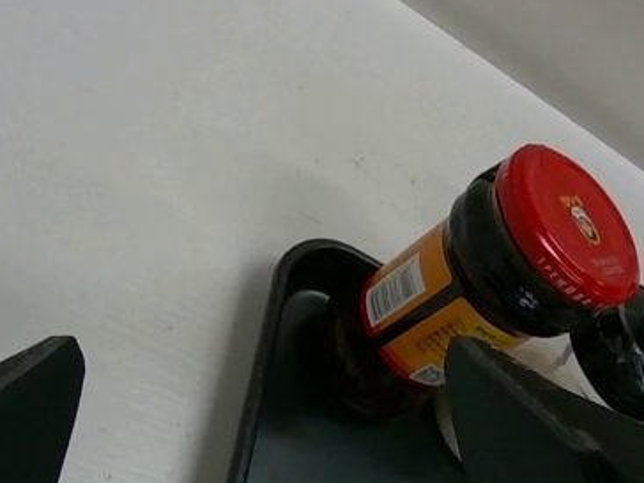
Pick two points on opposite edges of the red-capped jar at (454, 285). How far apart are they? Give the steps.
True size ~ 12.7 cm
Edge pixels: (333, 348), (613, 204)
Size in pixels = sqrt((613 - 333)**2 + (348 - 204)**2) = 315 px
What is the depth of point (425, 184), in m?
0.449
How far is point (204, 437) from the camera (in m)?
0.279
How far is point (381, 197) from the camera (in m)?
0.417
